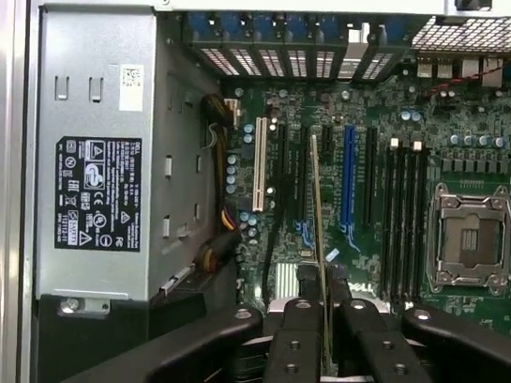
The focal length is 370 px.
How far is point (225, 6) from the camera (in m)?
0.199
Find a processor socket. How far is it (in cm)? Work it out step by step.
Location: (470, 242)
Opposite edges: (467, 285), (471, 195)
Apparent size = sqrt((471 - 467)^2 + (285 - 195)^2) = 90 px
Actual size ≈ 8.4 cm
Depth = focal length * actual size / apparent size = 370 * 8.4 / 90 = 34.5 cm
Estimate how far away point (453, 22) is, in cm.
21.0
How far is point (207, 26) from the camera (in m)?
0.236
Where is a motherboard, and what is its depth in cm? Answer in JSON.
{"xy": [443, 166], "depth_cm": 34.1}
